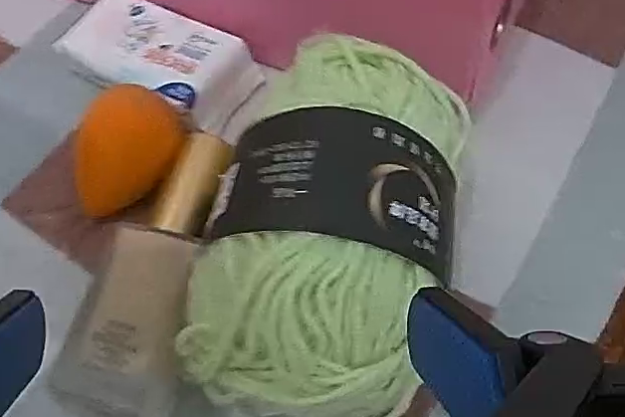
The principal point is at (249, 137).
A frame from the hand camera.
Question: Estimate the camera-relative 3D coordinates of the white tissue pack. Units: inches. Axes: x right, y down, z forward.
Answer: -1.3, -1.4, 12.3

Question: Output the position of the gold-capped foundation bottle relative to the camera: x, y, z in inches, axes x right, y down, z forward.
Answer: -1.0, 2.1, 8.9

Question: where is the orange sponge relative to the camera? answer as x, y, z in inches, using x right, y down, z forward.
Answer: -1.5, 0.5, 10.7

